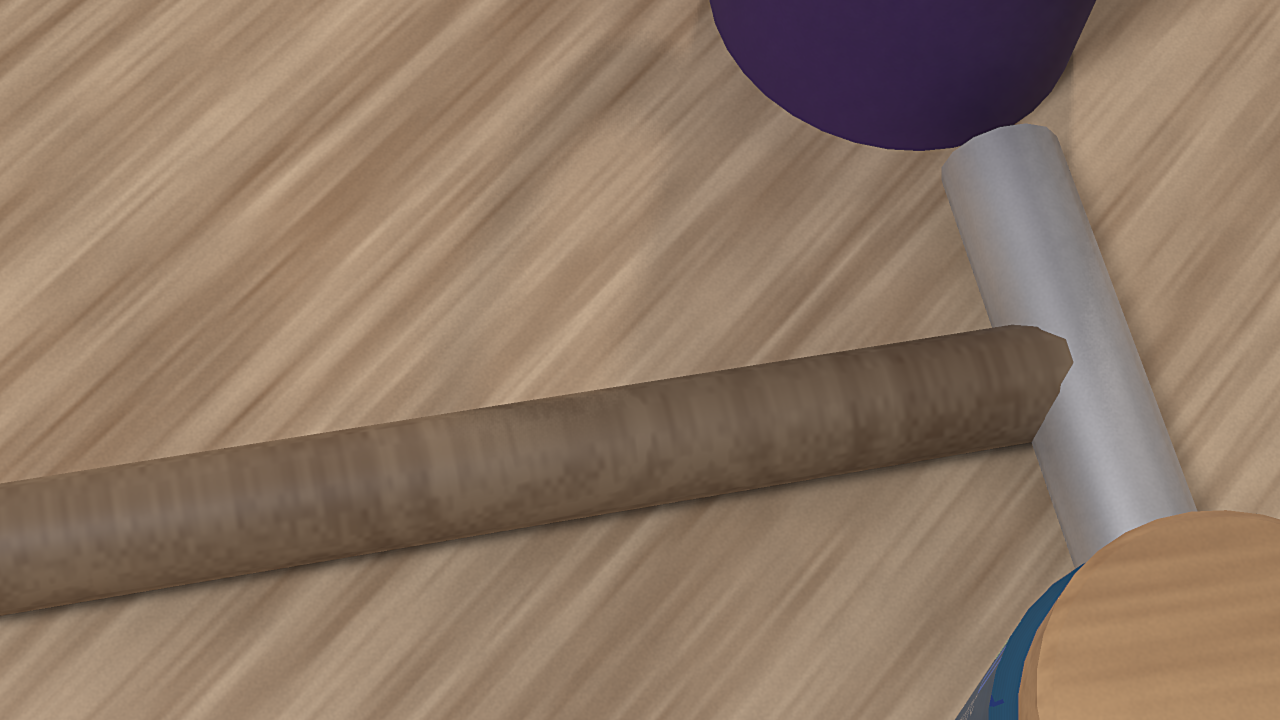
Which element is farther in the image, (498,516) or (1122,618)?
(498,516)

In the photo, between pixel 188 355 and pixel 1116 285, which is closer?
pixel 188 355

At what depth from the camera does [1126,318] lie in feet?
1.659

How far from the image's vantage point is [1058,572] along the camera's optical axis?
0.474 metres

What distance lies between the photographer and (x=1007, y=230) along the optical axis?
485 mm

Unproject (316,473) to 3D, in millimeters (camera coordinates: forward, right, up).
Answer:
(439, -62, -22)

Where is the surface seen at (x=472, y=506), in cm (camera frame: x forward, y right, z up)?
(44.5, -3.3, -2.9)

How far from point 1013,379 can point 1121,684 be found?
13.8 centimetres

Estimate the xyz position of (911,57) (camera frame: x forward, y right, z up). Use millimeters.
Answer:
(490, 58, 65)

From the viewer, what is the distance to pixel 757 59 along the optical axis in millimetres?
518

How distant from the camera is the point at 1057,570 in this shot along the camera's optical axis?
0.474 metres

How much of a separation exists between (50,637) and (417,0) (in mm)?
172

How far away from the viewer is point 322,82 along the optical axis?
1.683ft

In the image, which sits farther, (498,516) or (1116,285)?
(1116,285)

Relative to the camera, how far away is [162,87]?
50.8cm

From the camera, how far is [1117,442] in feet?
1.509

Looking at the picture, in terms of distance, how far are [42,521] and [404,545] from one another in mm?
69

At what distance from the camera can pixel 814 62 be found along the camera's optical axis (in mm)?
503

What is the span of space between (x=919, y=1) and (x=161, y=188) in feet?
0.548

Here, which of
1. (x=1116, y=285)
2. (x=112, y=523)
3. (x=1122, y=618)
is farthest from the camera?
(x=1116, y=285)

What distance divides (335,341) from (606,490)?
0.235ft

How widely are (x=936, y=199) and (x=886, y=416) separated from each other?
0.075 meters

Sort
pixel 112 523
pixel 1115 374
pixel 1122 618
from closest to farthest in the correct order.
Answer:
pixel 1122 618, pixel 112 523, pixel 1115 374
